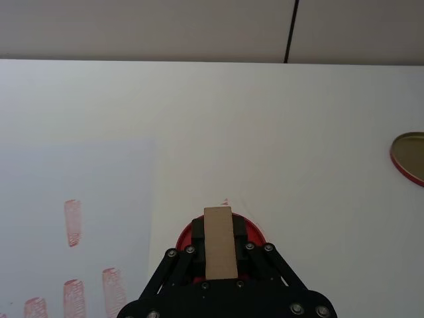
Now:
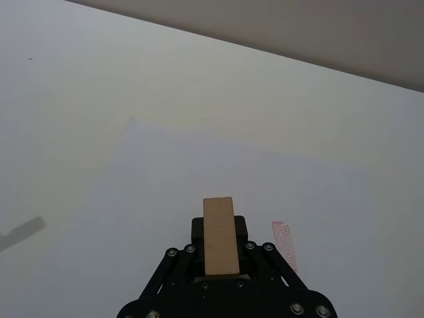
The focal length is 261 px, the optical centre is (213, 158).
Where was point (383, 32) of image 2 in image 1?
[172, 14]
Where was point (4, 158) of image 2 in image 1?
out of view
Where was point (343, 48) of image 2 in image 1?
[152, 35]
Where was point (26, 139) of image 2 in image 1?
out of view
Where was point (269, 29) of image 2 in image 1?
[87, 36]
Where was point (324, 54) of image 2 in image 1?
[141, 45]
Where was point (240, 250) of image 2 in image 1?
on the gripper
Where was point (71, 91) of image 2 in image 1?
out of view
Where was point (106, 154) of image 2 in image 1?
out of view
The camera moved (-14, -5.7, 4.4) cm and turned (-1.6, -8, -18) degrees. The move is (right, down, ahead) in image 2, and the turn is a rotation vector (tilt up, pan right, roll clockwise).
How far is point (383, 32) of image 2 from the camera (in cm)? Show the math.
Match in image 1: (172, 14)
Lens distortion: small
Without the rotation = (172, 14) rotated by (1.6, 8, 18) degrees = (256, 4)
Shift in x = 256 − 383 = -127 px
Pixels from centre = 256 − 213 = 43 px
Depth = (focal length × move right − pixels from centre × move ahead) ÷ shift = (261 × (-14) − 43 × 4.4) ÷ (-127) = (-3654 − 189.2) ÷ (-127) = -3843.2 ÷ (-127) = 30.3 cm
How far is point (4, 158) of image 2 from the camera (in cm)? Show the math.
Match in image 1: out of view, so can't triangulate
Depth ≈ 26.2 cm
